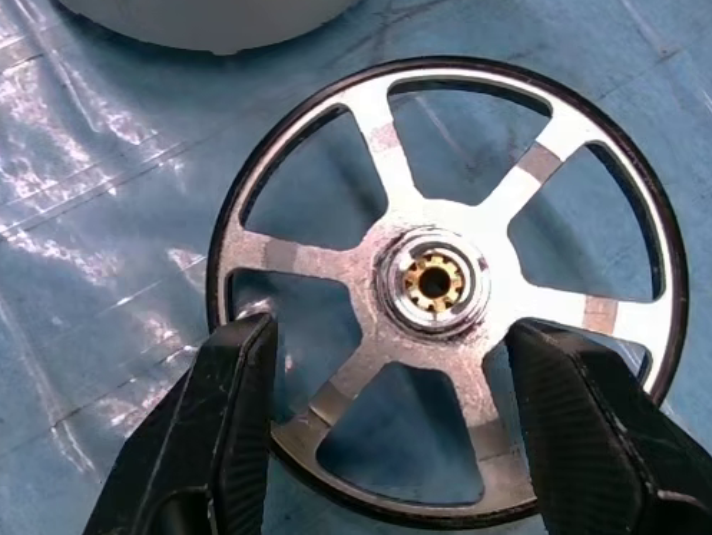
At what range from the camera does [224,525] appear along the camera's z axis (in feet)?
0.204

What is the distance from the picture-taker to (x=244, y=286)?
119 mm

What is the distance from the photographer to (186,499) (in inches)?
2.34

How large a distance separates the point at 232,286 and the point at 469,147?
65 millimetres

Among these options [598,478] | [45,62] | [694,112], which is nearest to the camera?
[598,478]

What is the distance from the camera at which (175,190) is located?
12.4 cm

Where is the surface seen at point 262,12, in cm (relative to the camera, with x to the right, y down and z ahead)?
(-1.9, -5.3, 11.8)

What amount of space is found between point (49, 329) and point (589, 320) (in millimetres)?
104

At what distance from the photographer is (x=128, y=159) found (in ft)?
0.407

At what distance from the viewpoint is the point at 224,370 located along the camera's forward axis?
79 mm

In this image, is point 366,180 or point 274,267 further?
point 366,180

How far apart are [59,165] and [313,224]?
57mm

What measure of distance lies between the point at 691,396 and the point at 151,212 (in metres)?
0.125

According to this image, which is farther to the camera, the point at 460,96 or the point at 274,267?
the point at 460,96

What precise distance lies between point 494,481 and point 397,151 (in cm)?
6.2

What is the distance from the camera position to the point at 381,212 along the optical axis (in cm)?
12.8

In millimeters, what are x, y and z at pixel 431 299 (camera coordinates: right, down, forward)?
(14, 6, 103)

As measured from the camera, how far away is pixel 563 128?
10.5cm

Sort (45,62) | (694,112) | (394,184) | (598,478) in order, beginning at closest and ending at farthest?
(598,478) < (394,184) < (45,62) < (694,112)

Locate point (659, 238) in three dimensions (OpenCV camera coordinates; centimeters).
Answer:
(5.5, -0.5, 10.6)

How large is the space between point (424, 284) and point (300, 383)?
0.032m

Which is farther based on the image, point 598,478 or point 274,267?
point 274,267

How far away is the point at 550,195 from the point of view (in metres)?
0.136
